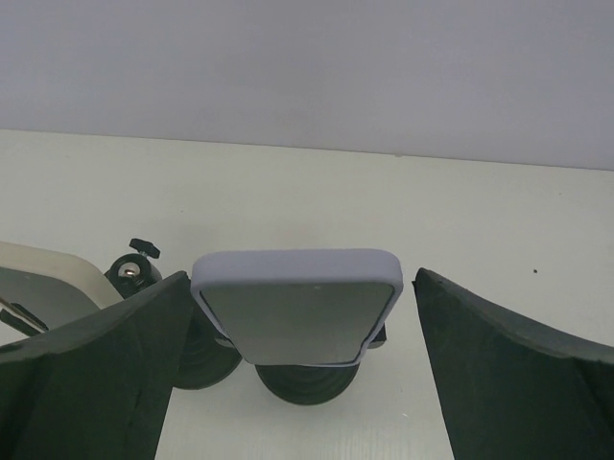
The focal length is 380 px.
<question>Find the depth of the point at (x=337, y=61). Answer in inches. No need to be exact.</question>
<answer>16 inches.</answer>
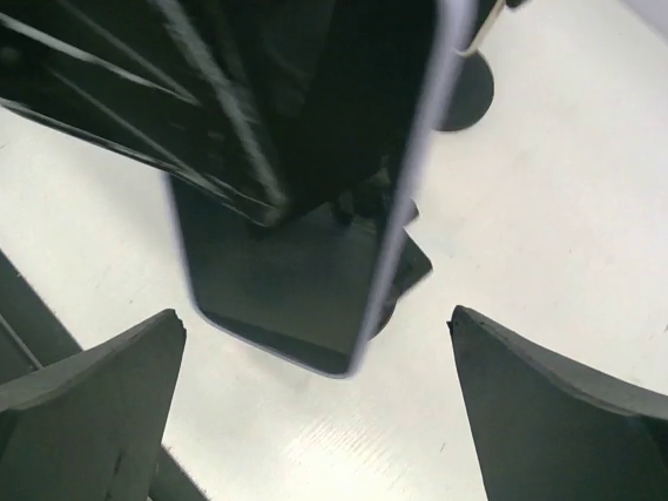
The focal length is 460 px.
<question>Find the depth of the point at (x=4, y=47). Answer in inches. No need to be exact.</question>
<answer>4 inches.</answer>
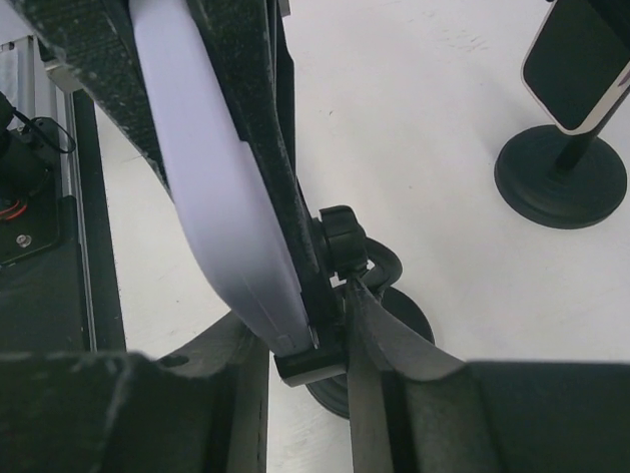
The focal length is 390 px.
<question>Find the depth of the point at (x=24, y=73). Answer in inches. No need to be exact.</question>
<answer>22 inches.</answer>
